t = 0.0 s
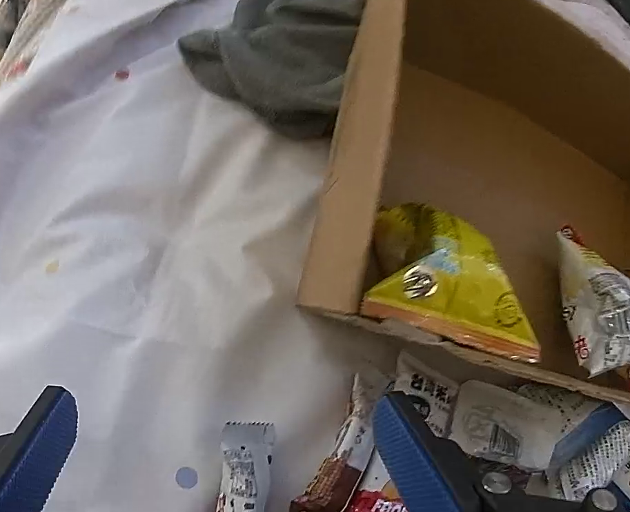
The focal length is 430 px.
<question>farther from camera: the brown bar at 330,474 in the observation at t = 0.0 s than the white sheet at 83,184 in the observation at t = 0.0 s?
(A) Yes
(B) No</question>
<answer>(B)</answer>
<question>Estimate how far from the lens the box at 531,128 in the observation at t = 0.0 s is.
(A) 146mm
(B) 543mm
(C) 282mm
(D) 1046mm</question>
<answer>(C)</answer>
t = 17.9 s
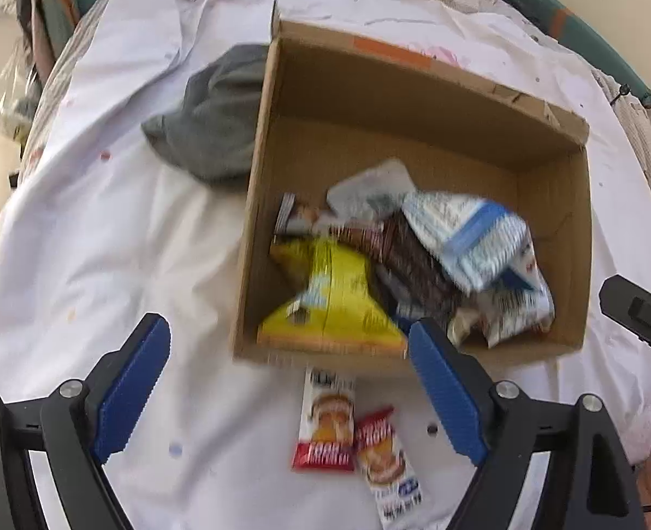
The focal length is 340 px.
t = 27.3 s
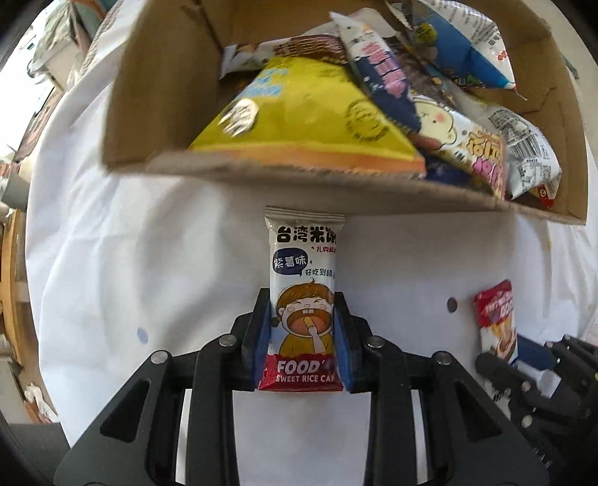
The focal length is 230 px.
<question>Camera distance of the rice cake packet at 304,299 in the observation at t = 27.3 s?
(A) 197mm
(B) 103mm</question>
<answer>(B)</answer>
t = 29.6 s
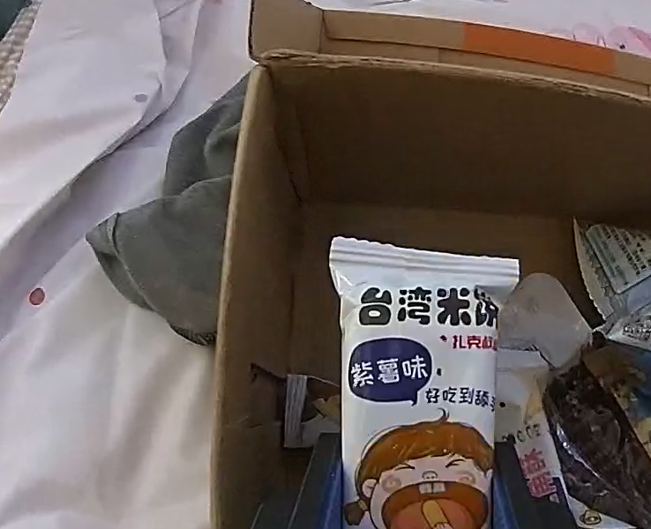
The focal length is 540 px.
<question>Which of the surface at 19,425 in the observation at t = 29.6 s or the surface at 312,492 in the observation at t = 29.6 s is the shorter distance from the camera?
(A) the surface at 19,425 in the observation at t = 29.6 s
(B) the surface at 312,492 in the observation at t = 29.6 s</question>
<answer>(B)</answer>
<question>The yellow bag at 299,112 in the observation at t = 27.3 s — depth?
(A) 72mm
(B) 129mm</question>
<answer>(A)</answer>
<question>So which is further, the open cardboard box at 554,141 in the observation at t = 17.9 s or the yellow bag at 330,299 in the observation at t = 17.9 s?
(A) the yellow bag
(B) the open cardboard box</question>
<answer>(B)</answer>
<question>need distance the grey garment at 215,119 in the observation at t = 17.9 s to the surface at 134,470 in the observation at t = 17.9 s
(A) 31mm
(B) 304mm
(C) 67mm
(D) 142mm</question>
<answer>(B)</answer>
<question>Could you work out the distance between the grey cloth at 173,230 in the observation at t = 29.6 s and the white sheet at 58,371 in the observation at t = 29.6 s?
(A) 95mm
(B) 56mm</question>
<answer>(A)</answer>
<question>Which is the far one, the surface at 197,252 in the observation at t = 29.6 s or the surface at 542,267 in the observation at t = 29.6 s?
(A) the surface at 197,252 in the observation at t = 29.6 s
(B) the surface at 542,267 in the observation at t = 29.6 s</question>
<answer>(A)</answer>
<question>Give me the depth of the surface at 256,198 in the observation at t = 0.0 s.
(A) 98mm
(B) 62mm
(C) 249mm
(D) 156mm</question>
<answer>(C)</answer>
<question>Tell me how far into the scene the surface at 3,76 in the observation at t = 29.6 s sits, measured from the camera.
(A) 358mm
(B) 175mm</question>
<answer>(A)</answer>
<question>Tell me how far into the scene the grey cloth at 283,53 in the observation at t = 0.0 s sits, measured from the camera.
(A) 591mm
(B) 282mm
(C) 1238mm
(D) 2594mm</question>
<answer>(B)</answer>
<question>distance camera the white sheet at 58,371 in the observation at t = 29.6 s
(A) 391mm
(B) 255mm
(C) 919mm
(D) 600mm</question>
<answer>(B)</answer>
